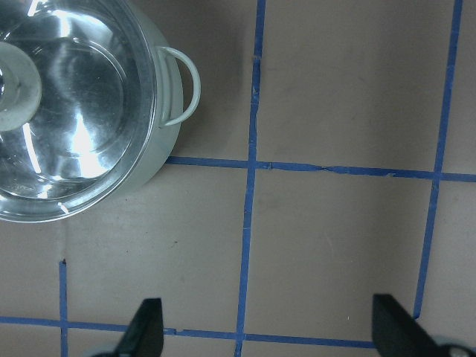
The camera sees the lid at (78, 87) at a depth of three hundred ninety-six millimetres.
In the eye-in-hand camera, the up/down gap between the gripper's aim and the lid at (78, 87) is one hundred thirty-five millimetres up.
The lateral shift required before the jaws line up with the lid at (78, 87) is one hundred ninety-seven millimetres to the left.
